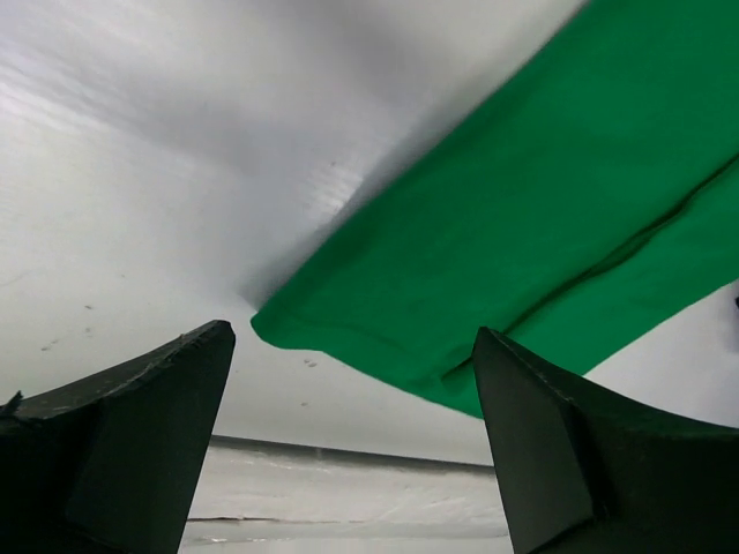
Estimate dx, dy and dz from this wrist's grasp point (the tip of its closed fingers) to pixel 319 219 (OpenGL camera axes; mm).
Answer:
(-17, 44, -56)

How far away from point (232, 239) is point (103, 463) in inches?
5.27

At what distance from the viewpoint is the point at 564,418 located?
0.081 metres

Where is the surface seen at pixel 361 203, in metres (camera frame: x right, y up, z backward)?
(-0.003, 0.035, -0.205)

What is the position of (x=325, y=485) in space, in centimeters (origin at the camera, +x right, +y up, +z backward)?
(-3.5, -16.2, -35.8)

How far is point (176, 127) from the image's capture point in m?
0.167

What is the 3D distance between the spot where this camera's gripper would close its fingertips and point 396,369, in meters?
0.144

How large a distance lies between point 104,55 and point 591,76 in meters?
0.182

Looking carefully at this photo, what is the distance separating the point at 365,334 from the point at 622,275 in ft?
0.513

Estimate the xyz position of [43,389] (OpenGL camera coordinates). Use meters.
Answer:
(-0.173, -0.057, -0.238)

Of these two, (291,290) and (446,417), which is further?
(446,417)

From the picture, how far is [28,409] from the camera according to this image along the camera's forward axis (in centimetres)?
7.7

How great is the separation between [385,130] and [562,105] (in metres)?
0.076

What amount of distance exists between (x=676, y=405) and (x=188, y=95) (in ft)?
1.531

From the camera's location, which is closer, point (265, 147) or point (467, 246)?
point (265, 147)

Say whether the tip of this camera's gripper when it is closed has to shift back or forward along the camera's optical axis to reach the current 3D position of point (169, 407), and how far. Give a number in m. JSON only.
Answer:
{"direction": "back", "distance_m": 0.043}

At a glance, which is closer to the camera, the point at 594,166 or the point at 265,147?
the point at 265,147

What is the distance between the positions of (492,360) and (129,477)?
92 mm

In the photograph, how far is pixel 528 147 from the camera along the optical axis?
0.652 feet

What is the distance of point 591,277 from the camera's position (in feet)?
0.864

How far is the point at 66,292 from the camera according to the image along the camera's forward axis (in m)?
0.203

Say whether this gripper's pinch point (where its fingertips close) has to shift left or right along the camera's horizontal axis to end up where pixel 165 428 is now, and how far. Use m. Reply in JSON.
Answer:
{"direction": "left", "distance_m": 0.041}

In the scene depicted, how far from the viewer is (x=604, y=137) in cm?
20.4

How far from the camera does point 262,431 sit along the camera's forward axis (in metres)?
0.303

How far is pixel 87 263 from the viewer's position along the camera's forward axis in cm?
19.6

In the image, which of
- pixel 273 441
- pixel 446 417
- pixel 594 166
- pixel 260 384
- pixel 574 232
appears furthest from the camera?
pixel 446 417

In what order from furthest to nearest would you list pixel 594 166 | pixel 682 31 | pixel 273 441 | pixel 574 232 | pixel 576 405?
1. pixel 273 441
2. pixel 574 232
3. pixel 594 166
4. pixel 682 31
5. pixel 576 405
